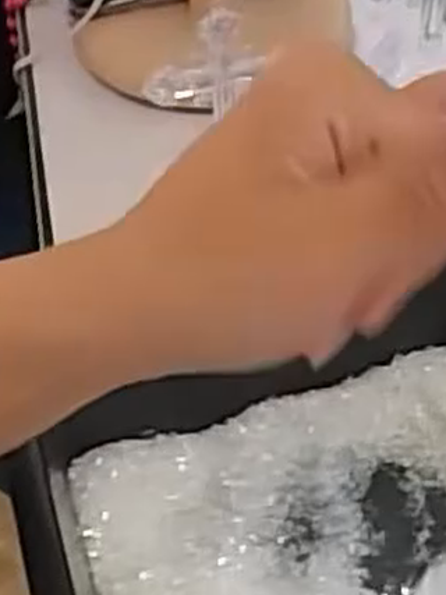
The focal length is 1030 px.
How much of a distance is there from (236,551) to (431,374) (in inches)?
4.82

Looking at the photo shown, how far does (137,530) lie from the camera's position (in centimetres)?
44.4

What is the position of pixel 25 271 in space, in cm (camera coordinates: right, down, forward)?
(-5.5, -0.8, 30.1)

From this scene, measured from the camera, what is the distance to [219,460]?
0.475m

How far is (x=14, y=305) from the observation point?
29.7 cm

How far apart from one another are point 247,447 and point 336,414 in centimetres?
4.4

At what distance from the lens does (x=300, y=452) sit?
0.480 m

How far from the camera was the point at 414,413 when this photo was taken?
1.582 feet

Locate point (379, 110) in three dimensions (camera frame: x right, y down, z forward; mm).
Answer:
(37, -44, 236)

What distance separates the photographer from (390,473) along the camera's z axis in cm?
47.5

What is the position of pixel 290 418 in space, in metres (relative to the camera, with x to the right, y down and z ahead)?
(0.032, 0.056, 0.483)

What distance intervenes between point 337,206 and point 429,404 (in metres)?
0.267

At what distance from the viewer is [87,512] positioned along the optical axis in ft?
1.463

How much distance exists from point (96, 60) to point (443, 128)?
1.674 feet

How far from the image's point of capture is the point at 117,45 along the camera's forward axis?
70.3 centimetres

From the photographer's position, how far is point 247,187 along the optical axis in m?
0.242

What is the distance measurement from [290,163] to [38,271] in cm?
9.1
